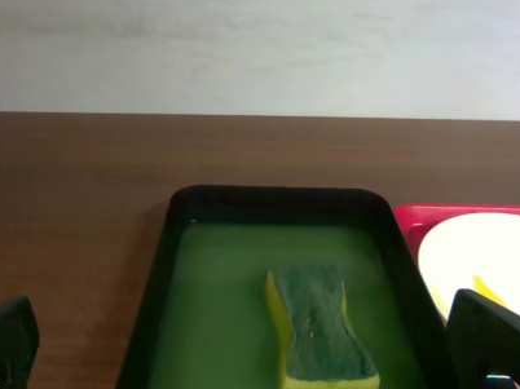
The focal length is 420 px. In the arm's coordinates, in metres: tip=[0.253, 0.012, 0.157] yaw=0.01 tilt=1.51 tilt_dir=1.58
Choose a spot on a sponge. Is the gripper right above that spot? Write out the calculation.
Sponge: at (326, 366)
Spot straight below the gripper: below the picture
Error right in the picture ≈ 0.051 m
Error up in the picture ≈ 0.087 m
Picture right, in the arm's axes = (cos(yaw), sin(yaw)) = (cos(0.01), sin(0.01)) = (1.000, 0.010)
Picture up, in the arm's axes = (-sin(yaw), cos(yaw)) = (-0.010, 1.000)
Move = error right * picture right + error up * picture up = 0.051 * (1.000, 0.010) + 0.087 * (-0.010, 1.000) = (0.050, 0.088) m
Goal = tip + move = (0.253, 0.012) + (0.050, 0.088) = (0.303, 0.100) m
Length of the move = sqrt(0.050^2 + 0.088^2) = 0.101 m
Lined up (within 0.02 m)? 0.101 >= 0.02, so no
